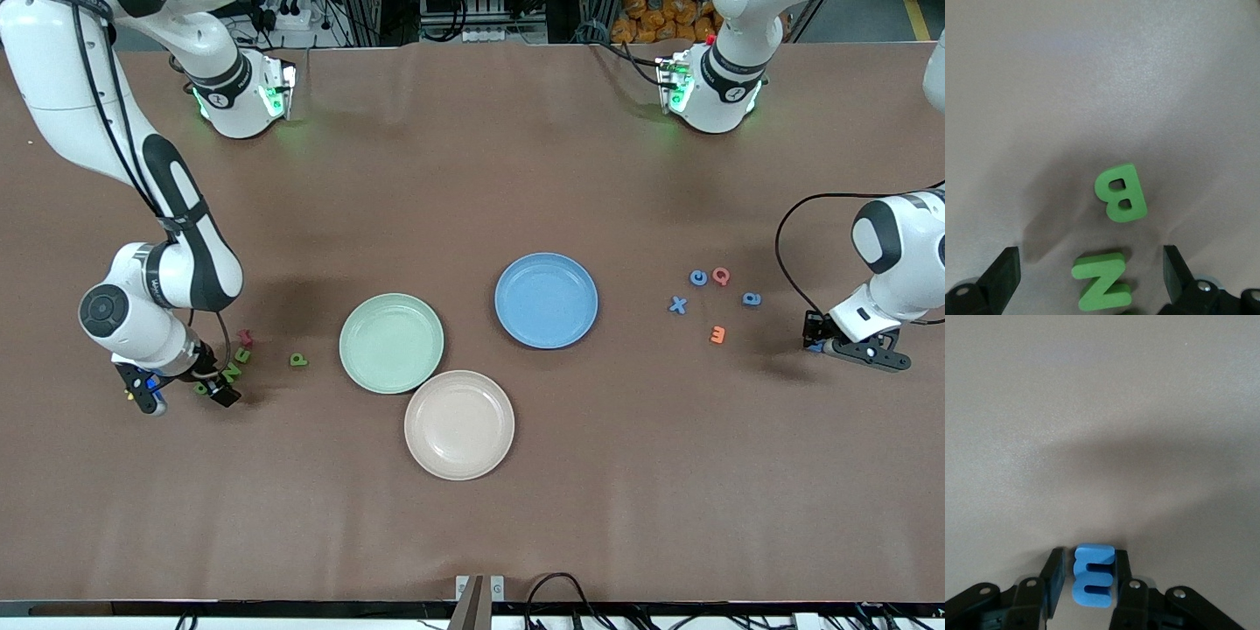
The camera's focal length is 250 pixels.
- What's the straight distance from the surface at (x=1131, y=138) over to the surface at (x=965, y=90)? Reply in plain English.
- Taking depth into account, the surface at (x=1131, y=138) and the surface at (x=965, y=90) are 10.0 cm apart.
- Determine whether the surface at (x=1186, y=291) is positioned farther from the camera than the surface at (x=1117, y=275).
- no
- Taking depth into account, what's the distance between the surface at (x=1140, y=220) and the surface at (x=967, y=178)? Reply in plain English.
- The vector from the surface at (x=1140, y=220) to the surface at (x=967, y=178) has a length of 10.6 cm.
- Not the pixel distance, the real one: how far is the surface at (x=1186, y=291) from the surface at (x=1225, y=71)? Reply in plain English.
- The direct distance between the surface at (x=1186, y=291) and the surface at (x=1225, y=71) works out to 11.2 cm.
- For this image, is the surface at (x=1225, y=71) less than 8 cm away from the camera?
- no
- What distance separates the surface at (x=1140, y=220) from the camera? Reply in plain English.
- From where the picture was taken, the surface at (x=1140, y=220) is about 14.9 cm away.
